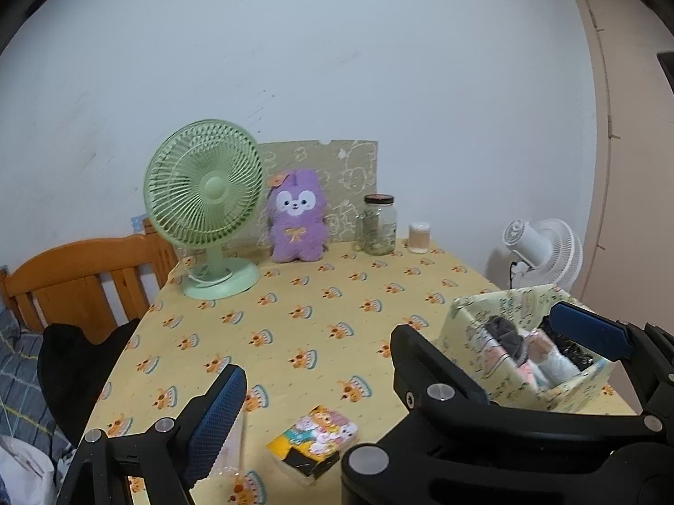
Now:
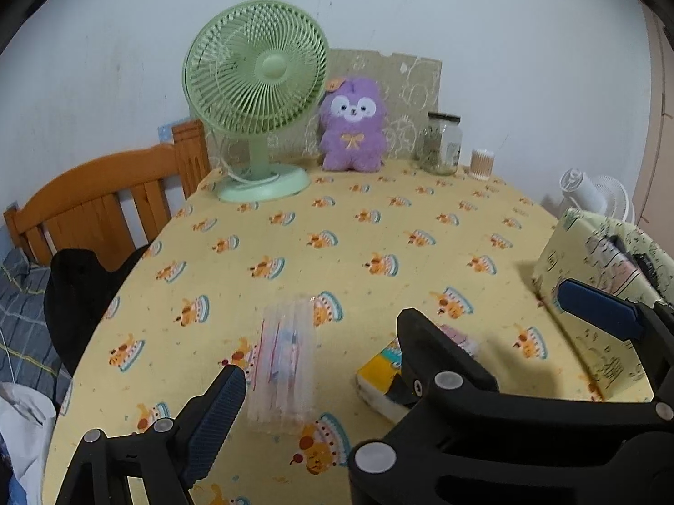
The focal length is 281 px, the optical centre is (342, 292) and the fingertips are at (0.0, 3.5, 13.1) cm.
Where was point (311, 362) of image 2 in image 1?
[243, 437]
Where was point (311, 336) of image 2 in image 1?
[245, 419]
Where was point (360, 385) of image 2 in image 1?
[270, 454]
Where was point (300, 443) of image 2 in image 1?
[234, 489]
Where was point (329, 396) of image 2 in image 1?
[254, 459]
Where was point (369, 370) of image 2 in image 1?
[273, 445]
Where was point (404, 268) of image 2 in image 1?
[321, 361]
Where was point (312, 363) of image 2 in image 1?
[243, 438]
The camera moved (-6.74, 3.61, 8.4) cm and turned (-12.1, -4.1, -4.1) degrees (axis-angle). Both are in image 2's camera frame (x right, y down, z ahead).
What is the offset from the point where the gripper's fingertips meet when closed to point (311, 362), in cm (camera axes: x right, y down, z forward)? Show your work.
Match in image 1: (243, 437)
Lens distortion: too large to triangulate
Depth by eye: about 16.7 cm
Right of the camera: about -1.9 cm
Down from the camera: about 4.3 cm
From the fingertips = (right, down, depth) - fingertips = (-1.9, 4.3, 16.7) - (0.0, 3.5, 13.1) = (-1.9, 0.8, 3.6) cm
Between the fingers? no
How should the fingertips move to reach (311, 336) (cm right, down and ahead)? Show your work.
Match in image 1: (245, 419)
Lens distortion: too large to triangulate
Depth by eye: about 18.3 cm
Right of the camera = (x - centre x) * depth / focal length = (311 - 342) * 18.3 / 281 = -2.0 cm
Down from the camera = (y - centre y) * depth / focal length = (336 - 292) * 18.3 / 281 = 2.9 cm
From the fingertips = (right, down, depth) - fingertips = (-2.0, 2.9, 18.3) - (0.0, 3.5, 13.1) = (-2.0, -0.6, 5.2) cm
Between the fingers? no
